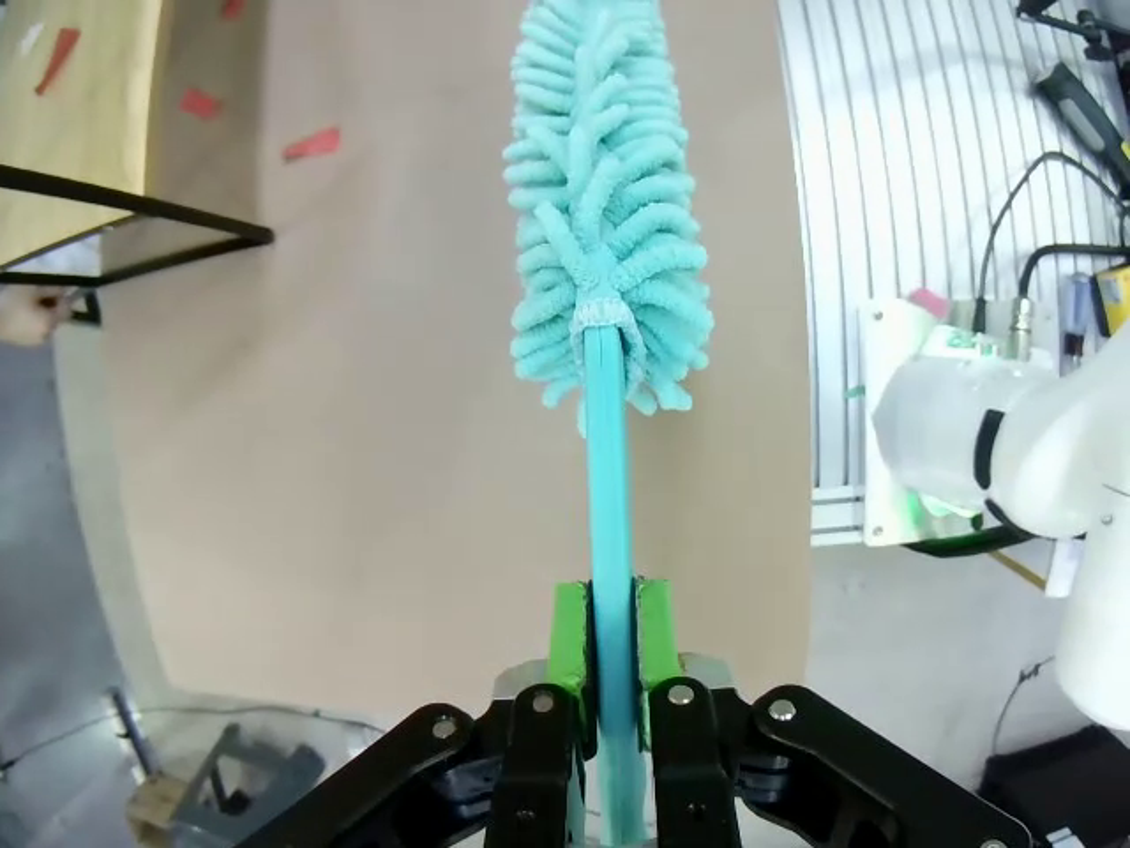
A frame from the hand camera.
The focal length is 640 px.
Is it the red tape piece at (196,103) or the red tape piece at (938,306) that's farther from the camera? The more distant is the red tape piece at (938,306).
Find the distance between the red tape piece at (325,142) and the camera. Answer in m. Depth: 0.434 m.
